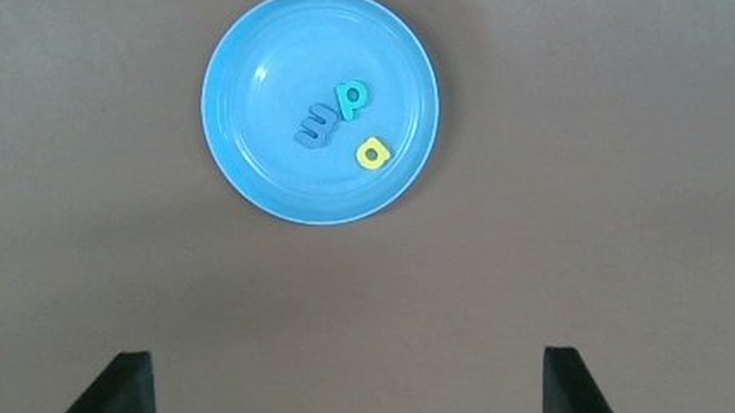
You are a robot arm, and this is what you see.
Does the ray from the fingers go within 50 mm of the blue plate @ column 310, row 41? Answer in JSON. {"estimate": false}
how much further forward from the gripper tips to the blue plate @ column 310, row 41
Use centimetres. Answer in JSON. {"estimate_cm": 40.6}
